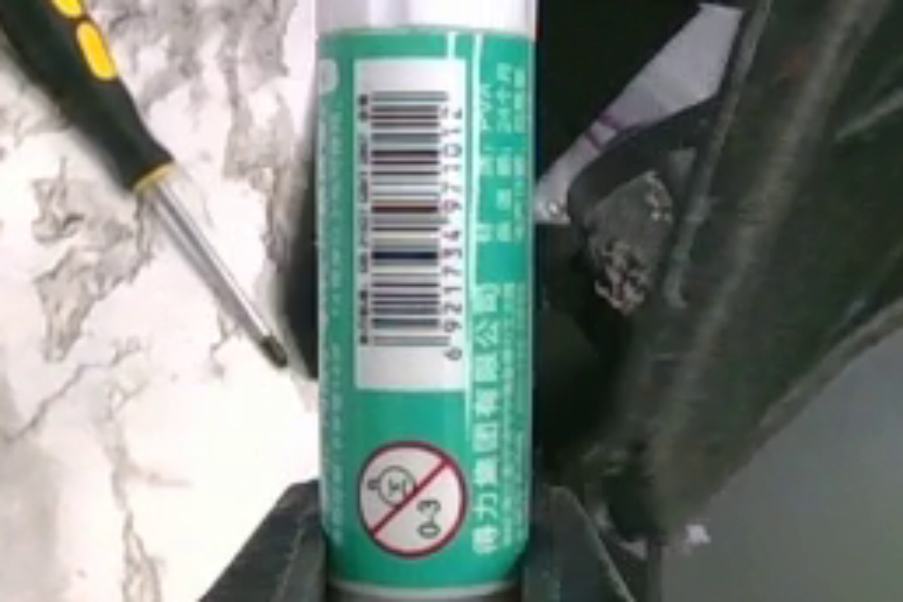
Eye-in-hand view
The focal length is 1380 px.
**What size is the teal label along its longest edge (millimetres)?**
It's 47 millimetres long.

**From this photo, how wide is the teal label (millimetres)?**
18 millimetres or so.

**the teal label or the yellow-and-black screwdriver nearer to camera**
The teal label.

